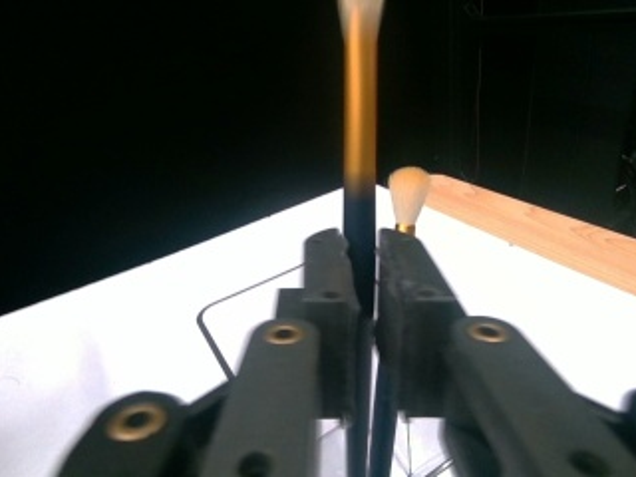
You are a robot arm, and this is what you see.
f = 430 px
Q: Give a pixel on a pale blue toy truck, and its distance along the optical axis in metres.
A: I can't spot any pale blue toy truck.
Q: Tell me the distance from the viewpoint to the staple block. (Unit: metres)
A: I can't see the staple block here.
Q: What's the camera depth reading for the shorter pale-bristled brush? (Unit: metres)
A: 0.143 m.
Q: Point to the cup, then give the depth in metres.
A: I don't see any cup in this image.
